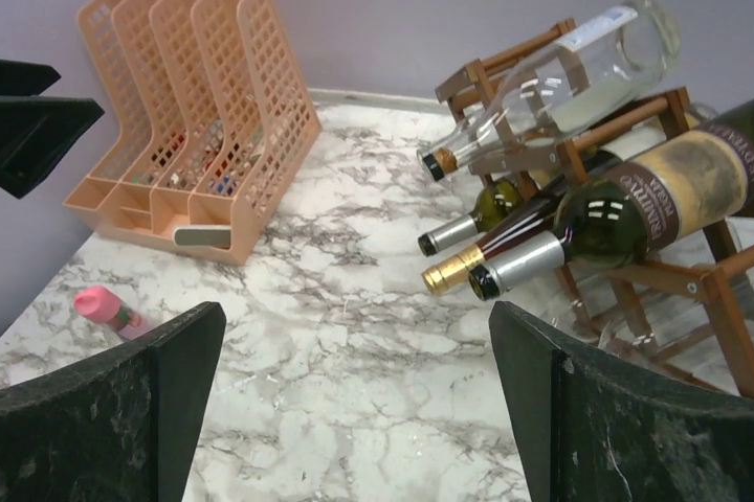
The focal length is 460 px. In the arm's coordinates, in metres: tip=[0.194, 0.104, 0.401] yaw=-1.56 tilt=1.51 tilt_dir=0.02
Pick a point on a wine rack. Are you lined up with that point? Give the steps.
Wine rack: at (663, 107)
Going straight down, the gripper lands at: (456, 498)
Error right in the image ~ 0.230 m
Error up in the image ~ 0.264 m
Image right, in the arm's axes = (cos(yaw), sin(yaw)) = (cos(-1.56), sin(-1.56)) = (0.011, -1.000)
Image up, in the arm's axes = (-sin(yaw), cos(yaw)) = (1.000, 0.011)
Move = error right * image right + error up * image up = 0.230 * (0.011, -1.000) + 0.264 * (1.000, 0.011) = (0.267, -0.227) m
Target = tip + move = (0.194, 0.104) + (0.267, -0.227) = (0.461, -0.123) m
Length of the move = sqrt(0.267**2 + (-0.227)**2) = 0.350 m
Lined up (within 0.02 m)? 0.350 >= 0.02, so no
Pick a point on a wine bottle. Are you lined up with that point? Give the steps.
Wine bottle: at (500, 199)
Going straight down, the gripper lands at: (456, 498)
Error right in the image ~ 0.093 m
Error up in the image ~ 0.301 m
Image right, in the arm's axes = (cos(yaw), sin(yaw)) = (cos(-1.56), sin(-1.56)) = (0.011, -1.000)
Image up, in the arm's axes = (-sin(yaw), cos(yaw)) = (1.000, 0.011)
Move = error right * image right + error up * image up = 0.093 * (0.011, -1.000) + 0.301 * (1.000, 0.011) = (0.302, -0.090) m
Target = tip + move = (0.194, 0.104) + (0.302, -0.090) = (0.496, 0.014) m
Length of the move = sqrt(0.302**2 + (-0.090)**2) = 0.315 m
Lined up (within 0.02 m)? 0.315 >= 0.02, so no
